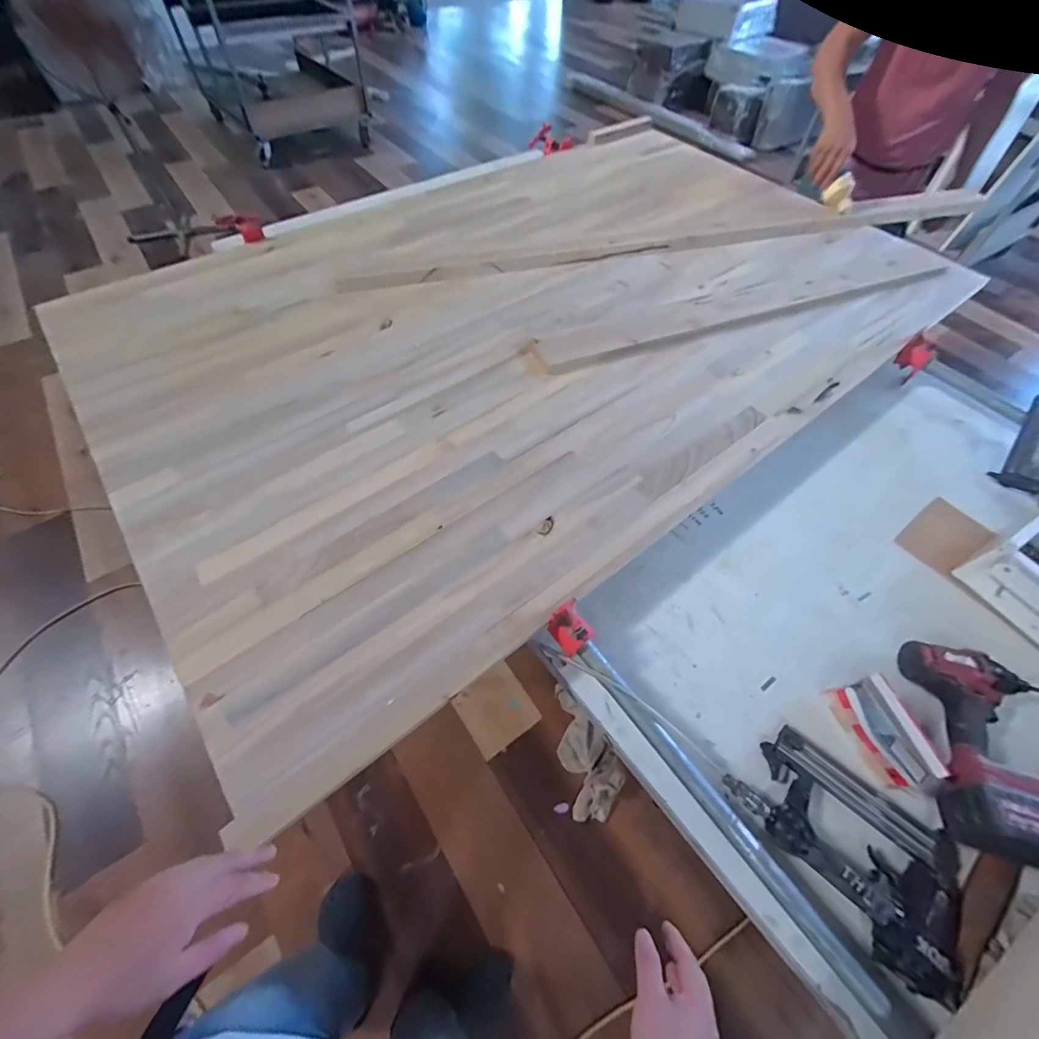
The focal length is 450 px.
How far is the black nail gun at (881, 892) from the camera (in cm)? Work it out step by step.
Opposite edges: (759, 746), (961, 977)
True span: about 37.6 cm
Span in the image = sqrt((961 - 759)^2 + (977 - 746)^2) = 307 px
Distance = focal length * true span / span in the image = 450 * 37.6 / 307 = 55.1 cm
